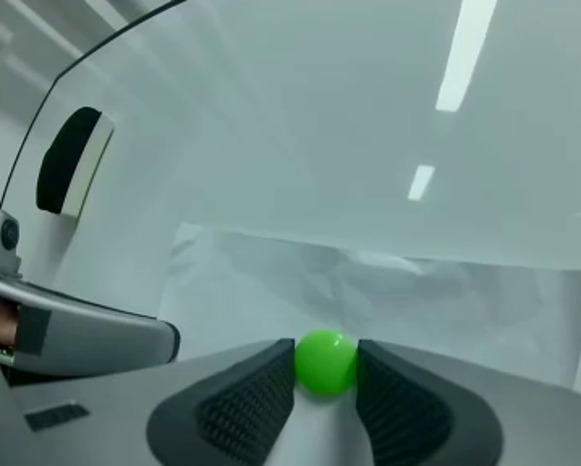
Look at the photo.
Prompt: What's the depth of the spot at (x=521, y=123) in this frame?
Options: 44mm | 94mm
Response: 94mm

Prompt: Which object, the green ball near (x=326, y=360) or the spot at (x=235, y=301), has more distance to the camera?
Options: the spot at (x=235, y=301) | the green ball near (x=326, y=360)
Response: the spot at (x=235, y=301)

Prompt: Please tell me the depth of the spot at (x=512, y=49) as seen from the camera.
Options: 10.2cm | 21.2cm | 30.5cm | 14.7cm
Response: 10.2cm

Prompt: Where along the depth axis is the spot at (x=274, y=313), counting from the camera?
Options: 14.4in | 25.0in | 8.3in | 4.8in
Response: 4.8in

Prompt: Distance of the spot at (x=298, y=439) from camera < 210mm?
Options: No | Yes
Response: Yes

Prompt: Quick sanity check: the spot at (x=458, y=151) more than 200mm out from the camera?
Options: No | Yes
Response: No

